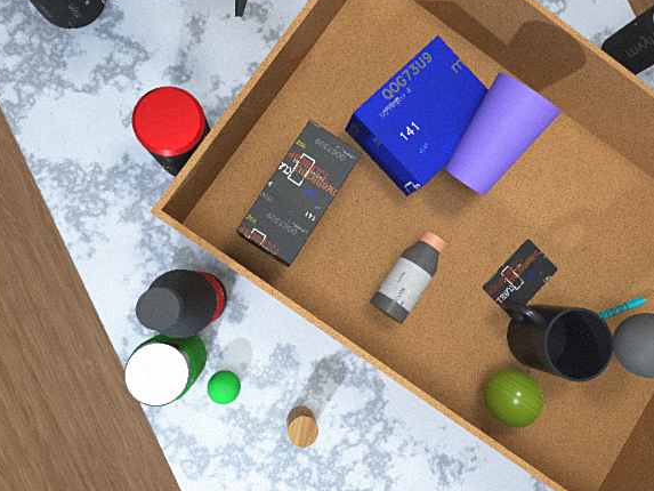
For this image, determine the depth of the ball at pixel column 650, row 345. -> 52 centimetres
How far back from the lens is the box at pixel column 298, row 193? -> 54 centimetres
I want to know how far the can at pixel column 170, row 126 is from the camera. -> 49 centimetres
Estimate the camera's range to the mug at pixel column 567, row 340. -> 63 centimetres
Compute the depth of the point at column 307, row 419 in camera coordinates. -> 56 centimetres
Is the point at column 373, row 203 less than 40 centimetres away from where the picture was taken? Write 1 for yes and 0 for no. -> 0
Which object lies further away from the lens, the point at column 282, row 96 or the point at column 70, row 445? -> The point at column 70, row 445
Estimate depth: the point at column 644, row 424. -> 63 centimetres
